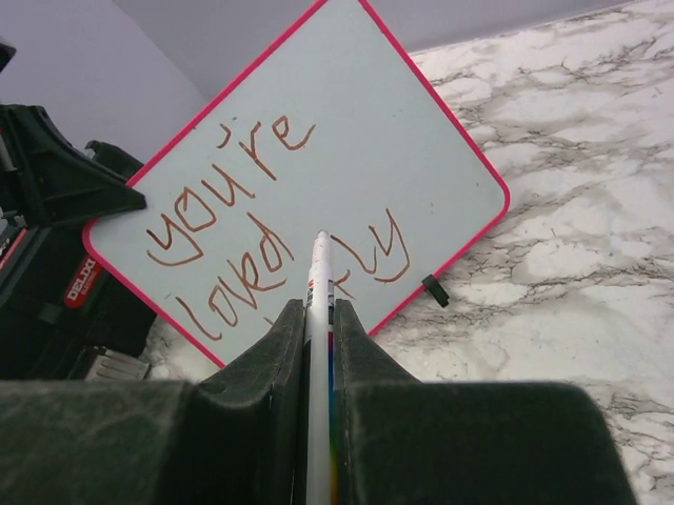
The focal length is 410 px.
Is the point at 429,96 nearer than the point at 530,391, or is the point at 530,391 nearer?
the point at 530,391

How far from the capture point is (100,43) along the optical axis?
76.9 centimetres

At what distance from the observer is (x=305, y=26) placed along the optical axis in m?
0.357

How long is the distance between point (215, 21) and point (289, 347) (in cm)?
84.0

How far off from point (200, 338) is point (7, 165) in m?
0.222

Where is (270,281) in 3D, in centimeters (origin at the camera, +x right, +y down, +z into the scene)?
(-7.0, 2.7, 41.6)

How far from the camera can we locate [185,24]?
2.609ft

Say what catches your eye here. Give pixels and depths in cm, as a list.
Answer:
- slim white marker (322, 264): 16.4 cm

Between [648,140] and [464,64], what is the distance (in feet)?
0.940

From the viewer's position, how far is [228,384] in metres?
0.075

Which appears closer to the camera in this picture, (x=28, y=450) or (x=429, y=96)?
(x=28, y=450)

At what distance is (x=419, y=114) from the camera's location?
1.287 feet

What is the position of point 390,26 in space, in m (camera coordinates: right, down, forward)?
(0.082, -0.373, 0.671)

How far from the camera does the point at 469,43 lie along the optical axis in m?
0.633

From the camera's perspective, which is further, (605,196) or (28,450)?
(605,196)

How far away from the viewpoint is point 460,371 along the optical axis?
40.3 centimetres

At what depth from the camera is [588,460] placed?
34 mm

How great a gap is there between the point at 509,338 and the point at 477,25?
488mm
